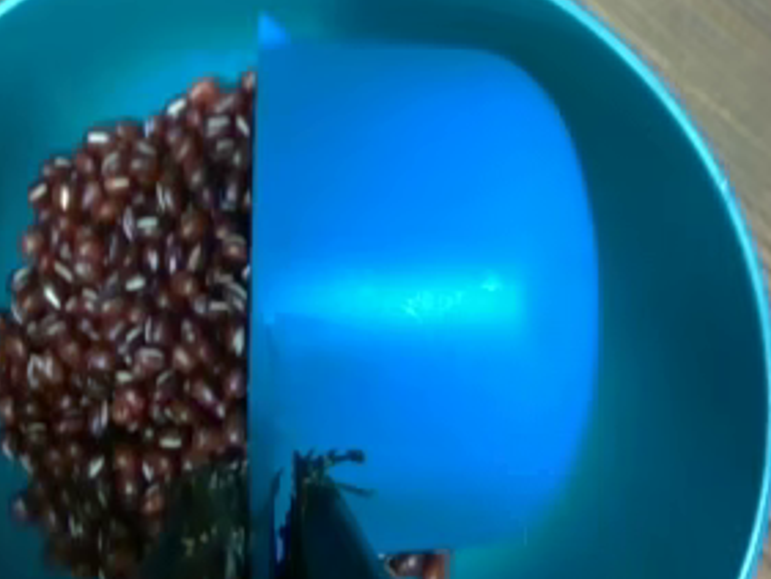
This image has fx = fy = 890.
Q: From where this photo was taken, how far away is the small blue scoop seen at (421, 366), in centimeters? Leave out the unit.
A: 11.4
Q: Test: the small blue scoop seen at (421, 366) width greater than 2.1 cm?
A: Yep
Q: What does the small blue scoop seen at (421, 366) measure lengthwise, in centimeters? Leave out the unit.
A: 7.2
